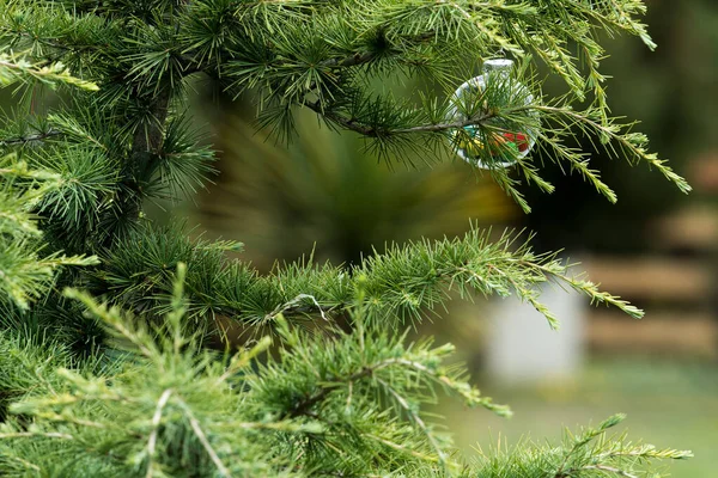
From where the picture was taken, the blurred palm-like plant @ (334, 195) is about 4.8 metres away.
